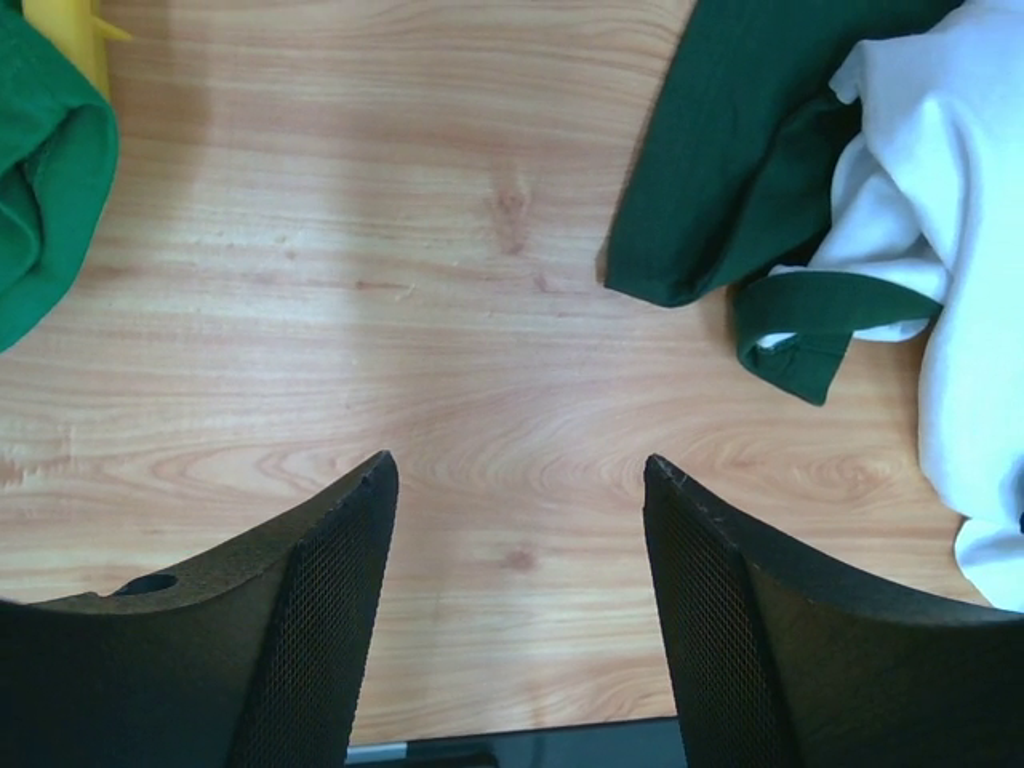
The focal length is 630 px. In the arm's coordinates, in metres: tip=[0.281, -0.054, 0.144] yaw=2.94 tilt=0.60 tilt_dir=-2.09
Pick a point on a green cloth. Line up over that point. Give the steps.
Green cloth: at (58, 128)
Going straight down, the gripper lands at: (458, 347)
Gap right in the picture ≈ -0.107 m
Gap up in the picture ≈ 0.080 m
Picture right, in the arm's axes = (cos(yaw), sin(yaw)) = (cos(2.94), sin(2.94)) = (-0.980, 0.200)
Picture up, in the arm's axes = (-sin(yaw), cos(yaw)) = (-0.200, -0.980)
Move = gap right × picture right + gap up × picture up = -0.107 × (-0.980, 0.200) + 0.080 × (-0.200, -0.980) = (0.089, -0.100) m
Goal = tip + move = (0.281, -0.054) + (0.089, -0.100) = (0.370, -0.154) m
Distance to move = √(0.089² + (-0.100)²) = 0.134 m
Lined up already (within 0.02 m)? 0.134 ≥ 0.02, so no
